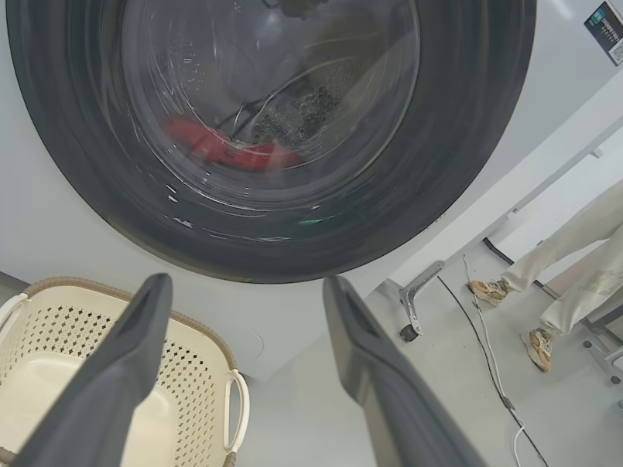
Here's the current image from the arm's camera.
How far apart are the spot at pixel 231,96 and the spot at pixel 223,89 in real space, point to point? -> 12mm
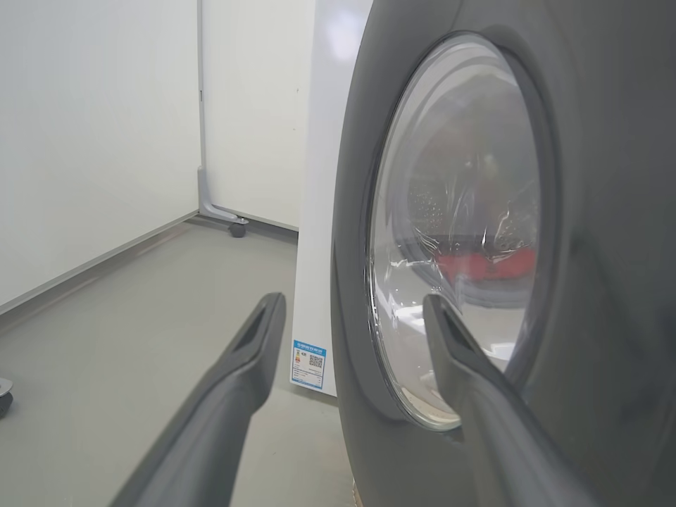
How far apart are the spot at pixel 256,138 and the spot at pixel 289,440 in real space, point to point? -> 877mm
